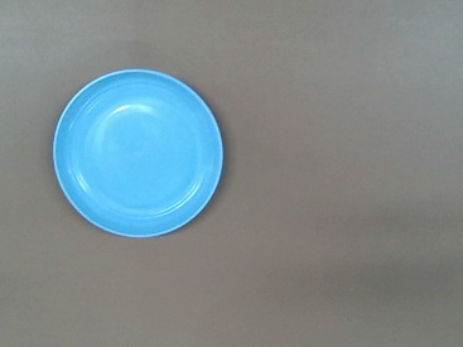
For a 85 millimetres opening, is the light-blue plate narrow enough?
No
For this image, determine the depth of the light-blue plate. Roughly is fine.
588 millimetres
